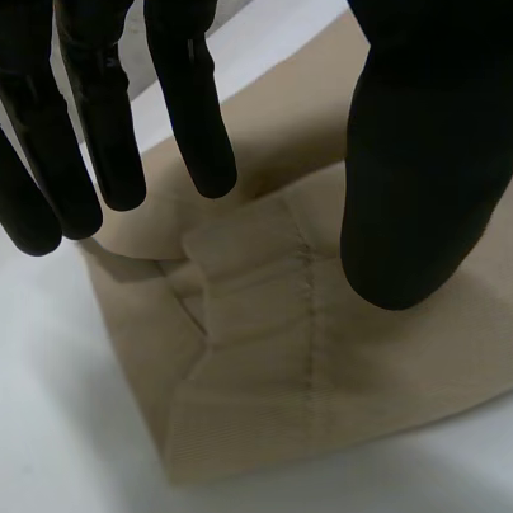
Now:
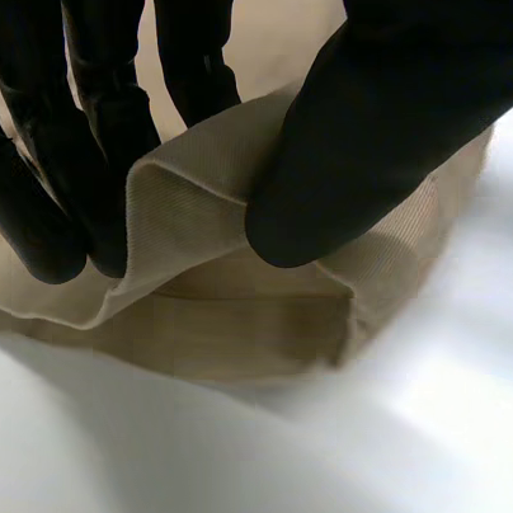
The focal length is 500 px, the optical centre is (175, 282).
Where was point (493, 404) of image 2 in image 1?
out of view
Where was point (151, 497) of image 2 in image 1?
out of view
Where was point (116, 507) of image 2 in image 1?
out of view
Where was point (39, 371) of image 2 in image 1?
out of view
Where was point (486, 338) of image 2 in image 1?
out of view
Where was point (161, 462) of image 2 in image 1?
out of view
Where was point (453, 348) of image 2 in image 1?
out of view
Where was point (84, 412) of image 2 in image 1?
out of view
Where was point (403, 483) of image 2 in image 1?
out of view
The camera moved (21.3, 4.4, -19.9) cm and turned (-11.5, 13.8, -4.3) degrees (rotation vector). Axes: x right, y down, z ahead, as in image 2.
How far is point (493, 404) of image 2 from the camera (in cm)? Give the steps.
Same point in image 1: out of view, so can't triangulate
Depth by eye ≈ 22.2 cm
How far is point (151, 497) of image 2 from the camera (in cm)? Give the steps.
Same point in image 1: out of view, so can't triangulate
Depth by eye ≈ 23.4 cm
